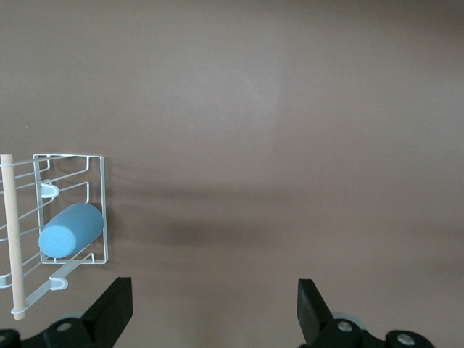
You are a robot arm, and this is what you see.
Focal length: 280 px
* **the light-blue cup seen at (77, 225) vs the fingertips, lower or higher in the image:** higher
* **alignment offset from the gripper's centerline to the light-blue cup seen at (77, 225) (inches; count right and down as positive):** (-10.1, 1.8)
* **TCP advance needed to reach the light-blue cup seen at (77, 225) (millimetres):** 306
